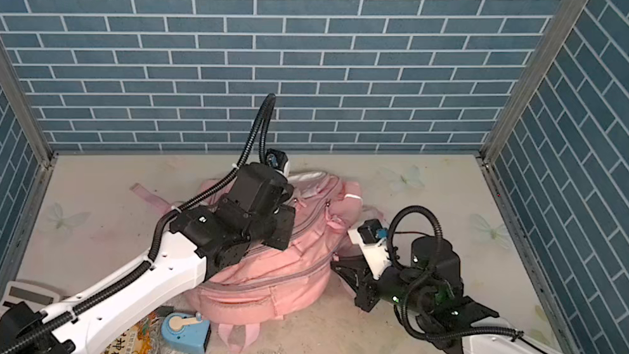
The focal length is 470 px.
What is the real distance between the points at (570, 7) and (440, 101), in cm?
31.1
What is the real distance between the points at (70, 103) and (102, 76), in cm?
13.0
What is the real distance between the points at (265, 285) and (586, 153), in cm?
69.0
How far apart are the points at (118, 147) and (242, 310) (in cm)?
68.9
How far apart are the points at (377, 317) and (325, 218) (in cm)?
24.9
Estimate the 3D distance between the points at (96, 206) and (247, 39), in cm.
52.7
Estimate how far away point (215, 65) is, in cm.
107.2
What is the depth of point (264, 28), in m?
0.991
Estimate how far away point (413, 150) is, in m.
1.289
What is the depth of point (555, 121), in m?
1.019
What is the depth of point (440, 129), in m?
1.220
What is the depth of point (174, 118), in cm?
119.0
